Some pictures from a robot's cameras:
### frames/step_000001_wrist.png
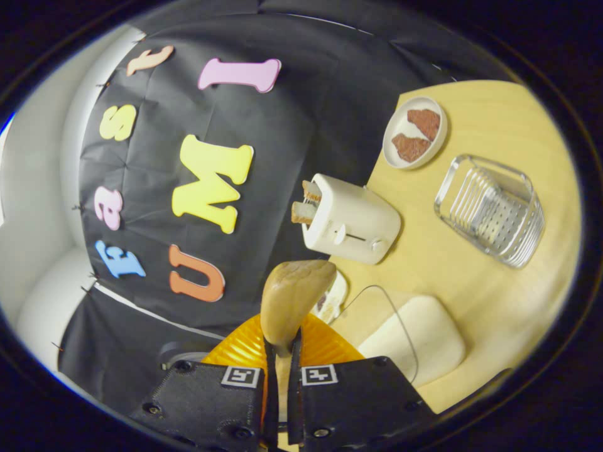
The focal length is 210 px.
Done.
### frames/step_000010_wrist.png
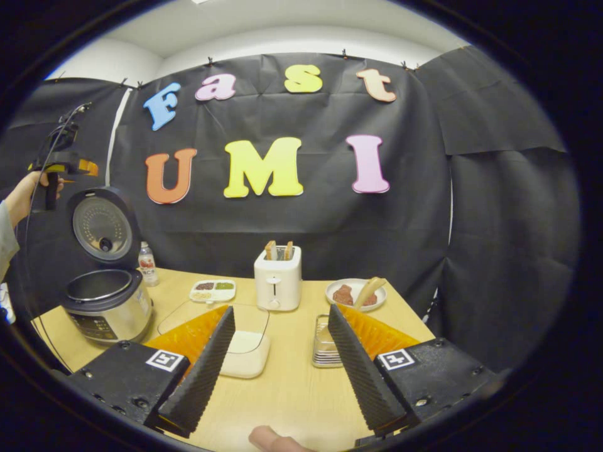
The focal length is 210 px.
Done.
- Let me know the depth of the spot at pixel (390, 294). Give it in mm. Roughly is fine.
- Looks like 615 millimetres.
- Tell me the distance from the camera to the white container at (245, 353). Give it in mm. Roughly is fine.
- Somewhere near 314 millimetres.
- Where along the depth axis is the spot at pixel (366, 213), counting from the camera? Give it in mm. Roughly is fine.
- About 826 millimetres from the camera.
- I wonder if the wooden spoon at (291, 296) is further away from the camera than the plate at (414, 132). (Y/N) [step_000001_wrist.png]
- N.
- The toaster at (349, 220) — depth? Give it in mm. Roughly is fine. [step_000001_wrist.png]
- The camera is 338 millimetres from the toaster at (349, 220).
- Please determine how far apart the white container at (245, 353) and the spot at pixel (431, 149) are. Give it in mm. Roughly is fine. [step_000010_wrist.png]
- Close to 1162 millimetres.
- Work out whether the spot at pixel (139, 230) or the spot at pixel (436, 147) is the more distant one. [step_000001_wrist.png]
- That would be the spot at pixel (139, 230).
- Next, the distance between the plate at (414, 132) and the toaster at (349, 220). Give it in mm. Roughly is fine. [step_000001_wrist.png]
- I get 314 millimetres.
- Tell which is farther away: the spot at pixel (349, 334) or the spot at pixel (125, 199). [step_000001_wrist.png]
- The spot at pixel (125, 199) lies farther out.
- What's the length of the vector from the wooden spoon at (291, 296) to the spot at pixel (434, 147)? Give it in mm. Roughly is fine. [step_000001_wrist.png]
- My estimate is 385 millimetres.
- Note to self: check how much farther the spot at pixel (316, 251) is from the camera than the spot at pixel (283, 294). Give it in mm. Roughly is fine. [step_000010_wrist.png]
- Around 319 millimetres, I think.
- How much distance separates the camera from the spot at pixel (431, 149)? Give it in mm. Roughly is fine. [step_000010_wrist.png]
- Looks like 795 millimetres.
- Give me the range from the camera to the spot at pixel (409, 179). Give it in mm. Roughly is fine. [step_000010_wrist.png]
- The camera is 809 millimetres from the spot at pixel (409, 179).
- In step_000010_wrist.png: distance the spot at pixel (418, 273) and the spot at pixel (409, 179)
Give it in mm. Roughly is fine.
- It's about 510 millimetres.
